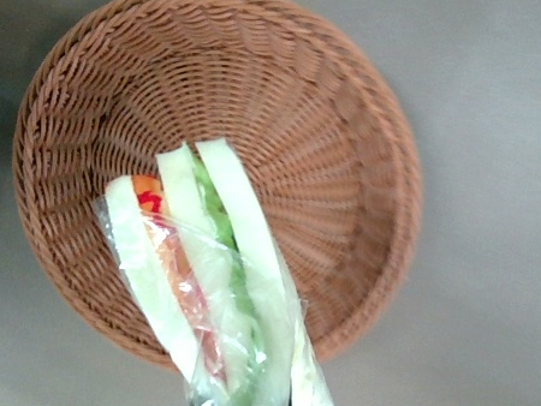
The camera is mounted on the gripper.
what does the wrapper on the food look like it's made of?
It looks like thin clear plastic.

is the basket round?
Yes, the basket is round.

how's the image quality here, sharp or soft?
A bit soft and washed out

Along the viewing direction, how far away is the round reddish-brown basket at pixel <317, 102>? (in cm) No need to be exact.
35 cm

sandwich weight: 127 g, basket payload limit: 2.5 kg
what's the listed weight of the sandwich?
The sandwich is listed at 127 g.

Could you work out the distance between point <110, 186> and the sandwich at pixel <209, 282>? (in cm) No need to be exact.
5 cm

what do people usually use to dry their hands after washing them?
A towel

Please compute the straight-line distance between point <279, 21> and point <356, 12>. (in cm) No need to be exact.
7 cm

